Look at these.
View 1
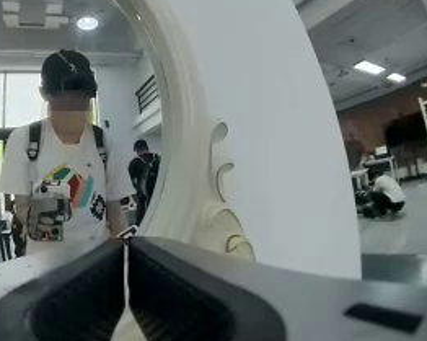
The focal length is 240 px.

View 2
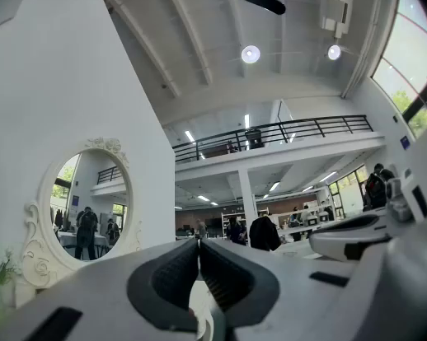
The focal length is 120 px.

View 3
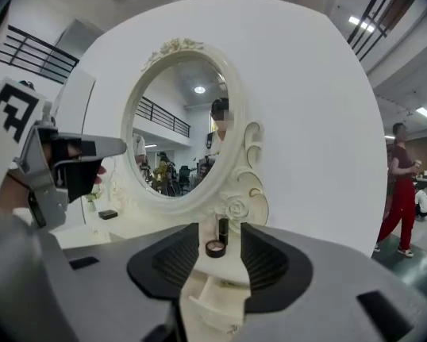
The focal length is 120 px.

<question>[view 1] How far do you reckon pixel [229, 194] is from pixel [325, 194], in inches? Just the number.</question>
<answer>15.0</answer>
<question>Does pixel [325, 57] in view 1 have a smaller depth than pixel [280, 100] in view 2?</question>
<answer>yep</answer>
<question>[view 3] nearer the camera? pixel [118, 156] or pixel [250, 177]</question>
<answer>pixel [250, 177]</answer>
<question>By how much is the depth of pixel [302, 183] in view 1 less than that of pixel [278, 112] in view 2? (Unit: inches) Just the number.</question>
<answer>174.6</answer>
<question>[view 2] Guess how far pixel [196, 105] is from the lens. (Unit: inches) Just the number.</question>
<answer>178.5</answer>
